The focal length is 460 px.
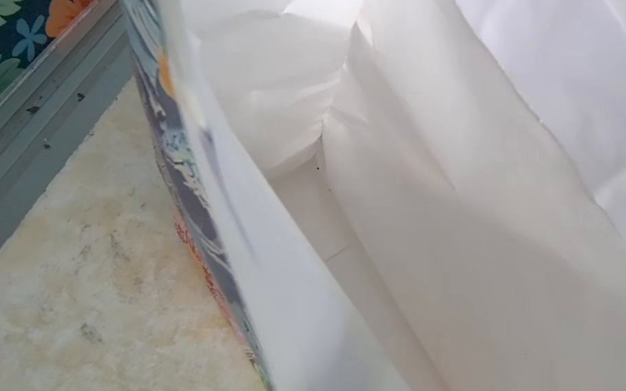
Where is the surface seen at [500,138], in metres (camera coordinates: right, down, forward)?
(0.067, -0.019, 0.156)

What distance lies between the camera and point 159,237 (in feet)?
1.098

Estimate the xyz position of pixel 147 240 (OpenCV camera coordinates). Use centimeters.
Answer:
(-10.3, 2.8, 33.2)

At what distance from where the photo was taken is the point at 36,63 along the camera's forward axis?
0.423 m

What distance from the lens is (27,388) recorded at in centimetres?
28.4

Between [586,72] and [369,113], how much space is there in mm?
115

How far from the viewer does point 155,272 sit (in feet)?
1.059

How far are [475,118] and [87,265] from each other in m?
0.257

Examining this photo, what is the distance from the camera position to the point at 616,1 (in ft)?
0.353

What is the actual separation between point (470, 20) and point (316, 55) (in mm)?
77

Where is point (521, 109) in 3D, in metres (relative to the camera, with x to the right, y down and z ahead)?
(0.068, -0.027, 0.141)

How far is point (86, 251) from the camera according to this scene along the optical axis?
32.2 centimetres

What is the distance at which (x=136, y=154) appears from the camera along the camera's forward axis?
360 mm

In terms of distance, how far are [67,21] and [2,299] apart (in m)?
0.237

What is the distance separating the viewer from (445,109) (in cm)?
17.4

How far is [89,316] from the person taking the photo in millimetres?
305
